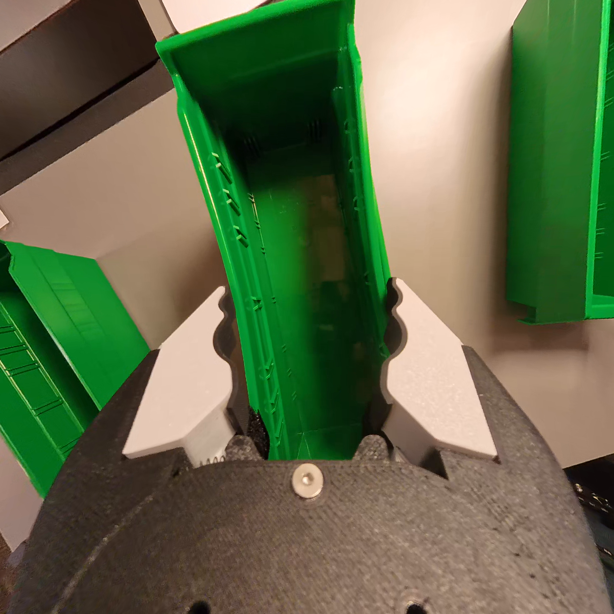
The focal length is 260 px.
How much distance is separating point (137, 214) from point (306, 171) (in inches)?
8.57

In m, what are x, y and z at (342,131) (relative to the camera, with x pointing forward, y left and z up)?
(0.168, -0.023, 0.114)

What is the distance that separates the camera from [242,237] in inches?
6.64

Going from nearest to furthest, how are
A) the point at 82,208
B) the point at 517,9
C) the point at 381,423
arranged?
the point at 381,423 → the point at 517,9 → the point at 82,208

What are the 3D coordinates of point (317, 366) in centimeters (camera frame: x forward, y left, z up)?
(23.4, -0.9, -5.4)

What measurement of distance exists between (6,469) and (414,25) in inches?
29.20

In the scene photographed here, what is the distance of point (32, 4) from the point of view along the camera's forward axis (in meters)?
0.284

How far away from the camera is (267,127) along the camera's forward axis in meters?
0.198

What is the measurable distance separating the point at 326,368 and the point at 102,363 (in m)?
0.215

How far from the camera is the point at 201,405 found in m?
0.069

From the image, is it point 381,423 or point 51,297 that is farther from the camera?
point 51,297

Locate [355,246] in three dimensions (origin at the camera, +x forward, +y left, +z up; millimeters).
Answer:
(189, -36, 44)

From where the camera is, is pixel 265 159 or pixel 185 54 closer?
pixel 185 54

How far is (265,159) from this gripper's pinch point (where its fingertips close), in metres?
0.134

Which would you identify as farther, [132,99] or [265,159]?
[132,99]

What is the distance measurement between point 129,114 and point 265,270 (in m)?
0.260

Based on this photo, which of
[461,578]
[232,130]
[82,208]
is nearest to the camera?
[461,578]

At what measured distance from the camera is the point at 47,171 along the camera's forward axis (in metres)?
0.306

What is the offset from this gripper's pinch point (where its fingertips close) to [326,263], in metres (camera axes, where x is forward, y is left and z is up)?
(0.069, -0.016, 0.021)

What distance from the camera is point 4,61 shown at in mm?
294

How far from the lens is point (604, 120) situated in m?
0.243

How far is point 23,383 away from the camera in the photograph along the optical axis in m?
0.263

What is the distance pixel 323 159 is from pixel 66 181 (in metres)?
0.314

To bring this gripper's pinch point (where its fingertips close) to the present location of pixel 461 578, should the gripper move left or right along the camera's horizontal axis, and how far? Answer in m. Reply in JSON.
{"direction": "right", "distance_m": 0.023}

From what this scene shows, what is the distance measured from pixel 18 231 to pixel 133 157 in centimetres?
17.8

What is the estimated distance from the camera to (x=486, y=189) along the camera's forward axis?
265 mm

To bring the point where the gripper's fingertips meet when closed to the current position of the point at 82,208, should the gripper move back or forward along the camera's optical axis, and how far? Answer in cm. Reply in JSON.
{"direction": "forward", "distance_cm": 15.6}
